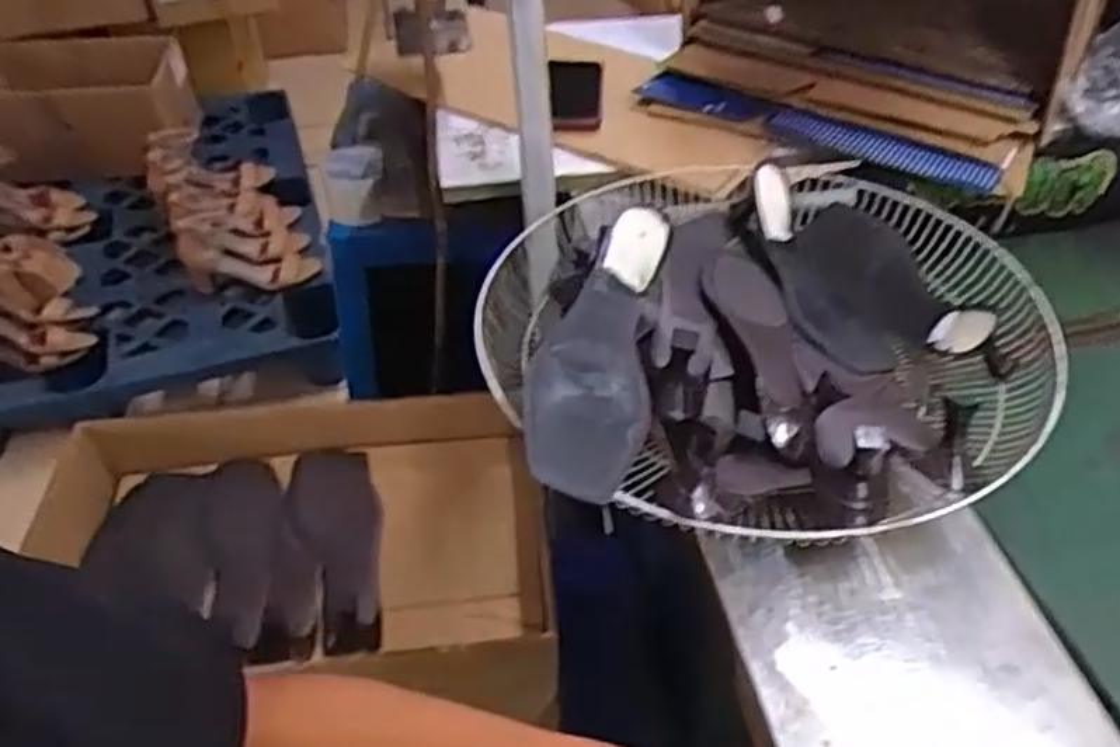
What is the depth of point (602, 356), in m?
0.580
